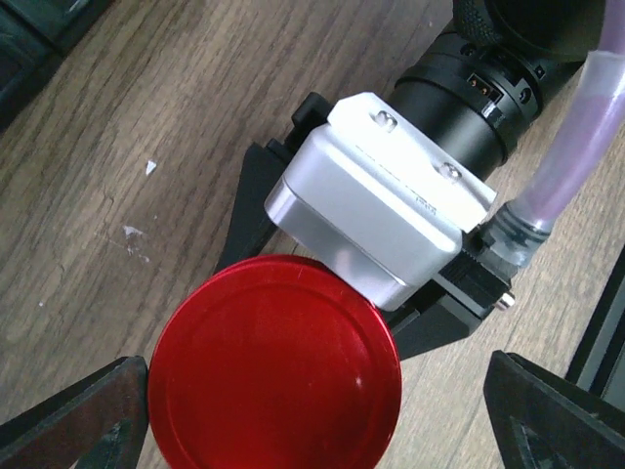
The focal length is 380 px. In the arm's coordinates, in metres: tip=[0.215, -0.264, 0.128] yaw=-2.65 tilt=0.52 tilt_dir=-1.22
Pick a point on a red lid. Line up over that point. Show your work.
Red lid: at (276, 375)
Spot straight below the gripper: (318, 377)
Offset right in the picture ≈ -0.010 m
Offset up in the picture ≈ 0.001 m
Picture right, in the arm's axes = (cos(yaw), sin(yaw)) = (cos(-2.65), sin(-2.65)) = (-0.882, -0.472)
Picture up, in the arm's axes = (-sin(yaw), cos(yaw)) = (0.472, -0.882)
Move = offset right × picture right + offset up × picture up = -0.010 × (-0.882, -0.472) + 0.001 × (0.472, -0.882) = (0.009, 0.004) m
Target = tip + move = (0.215, -0.264) + (0.009, 0.004) = (0.224, -0.260) m
Length of the move = √(0.009² + 0.004²) = 0.010 m
Lined up already (within 0.02 m)? 0.010 < 0.02, so yes
